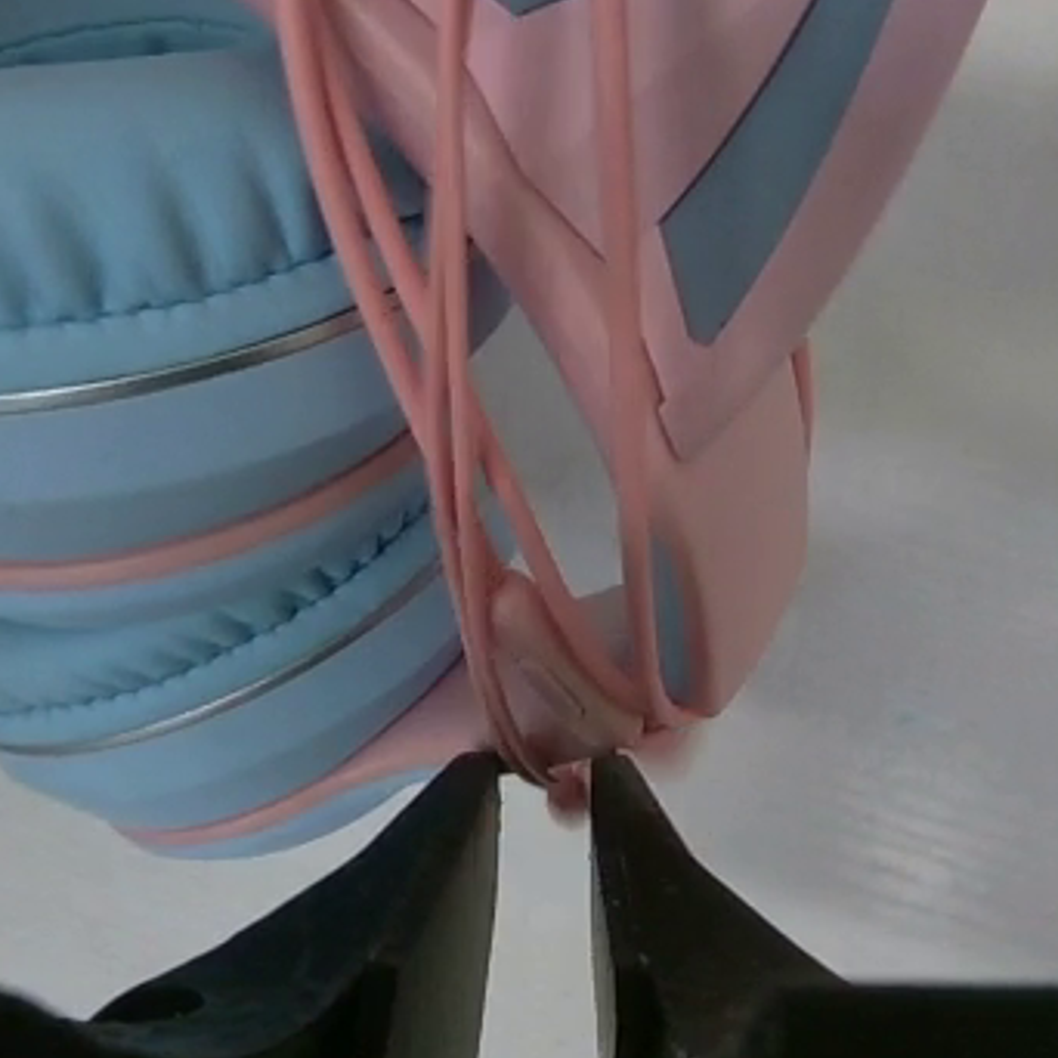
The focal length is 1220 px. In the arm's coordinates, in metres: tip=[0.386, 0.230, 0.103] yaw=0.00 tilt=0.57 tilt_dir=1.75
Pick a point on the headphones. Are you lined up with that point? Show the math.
Headphones: at (35, 245)
Spot straight below the gripper: (539, 781)
Offset right in the image: about -0.038 m
Offset up in the image: about 0.063 m
Image right, in the arm's axes = (cos(yaw), sin(yaw)) = (cos(0.00), sin(0.00)) = (1.000, 0.000)
Image up, in the arm's axes = (-sin(yaw), cos(yaw)) = (0.000, 1.000)
Move = offset right * image right + offset up * image up = -0.038 * (1.000, 0.000) + 0.063 * (0.000, 1.000) = (-0.038, 0.063) m
New position = tip + move = (0.386, 0.230) + (-0.038, 0.063) = (0.348, 0.293) m
Length of the move = sqrt((-0.038)^2 + 0.063^2) = 0.074 m
Lined up (within 0.02 m)? 0.074 >= 0.02, so no
